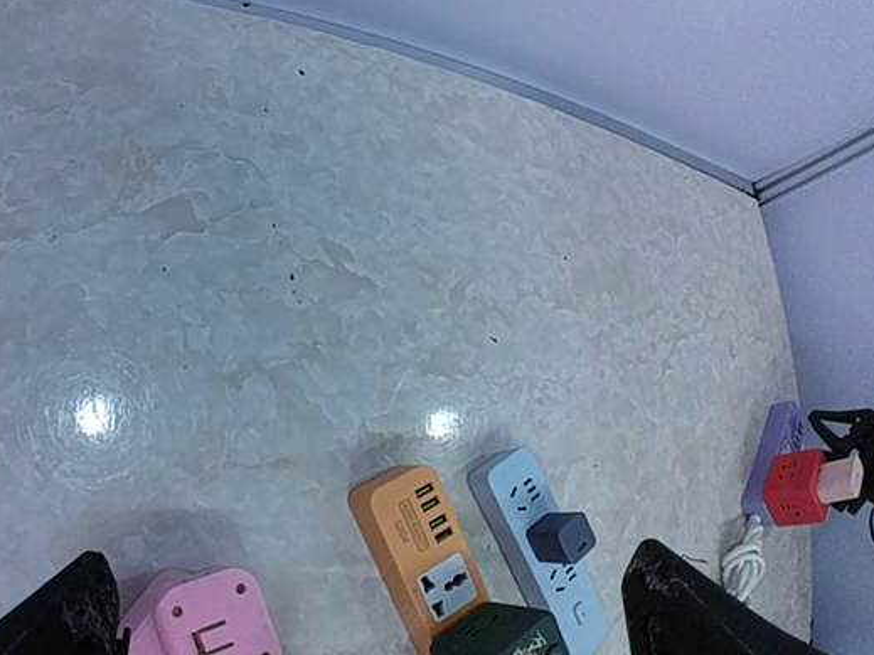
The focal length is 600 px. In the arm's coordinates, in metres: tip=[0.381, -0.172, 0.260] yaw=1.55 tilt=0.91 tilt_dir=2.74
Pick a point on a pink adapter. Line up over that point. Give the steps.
Pink adapter: at (204, 640)
Going straight down, the gripper lands at: (176, 529)
Error right in the picture ≈ 0.008 m
Error up in the picture ≈ -0.055 m
Picture right, in the arm's axes = (cos(yaw), sin(yaw)) = (cos(1.55), sin(1.55)) = (0.021, 1.000)
Picture up, in the arm's axes = (-sin(yaw), cos(yaw)) = (-1.000, 0.021)
Move = error right * picture right + error up * picture up = 0.008 * (0.021, 1.000) + (-0.055) * (-1.000, 0.021) = (0.055, 0.007) m
Goal = tip + move = (0.381, -0.172) + (0.055, 0.007) = (0.436, -0.165) m
Distance to move = sqrt(0.055^2 + 0.007^2) = 0.055 m
Already lined up (within 0.02 m)? 0.055 >= 0.02, so no
